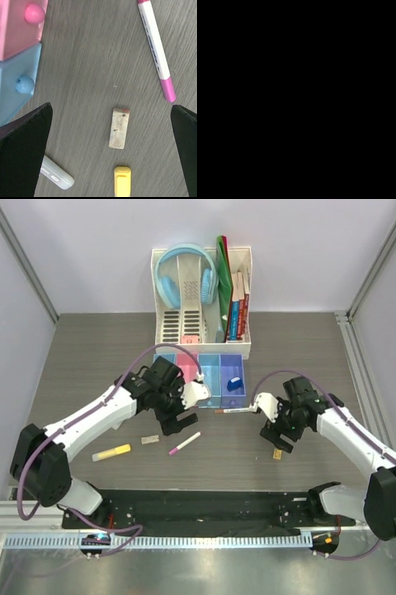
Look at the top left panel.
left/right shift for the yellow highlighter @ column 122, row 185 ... right by 1 centimeter
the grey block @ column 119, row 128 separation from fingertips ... 12 centimeters
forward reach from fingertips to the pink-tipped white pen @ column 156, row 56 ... 9 centimeters
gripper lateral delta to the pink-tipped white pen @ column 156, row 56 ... right by 5 centimeters
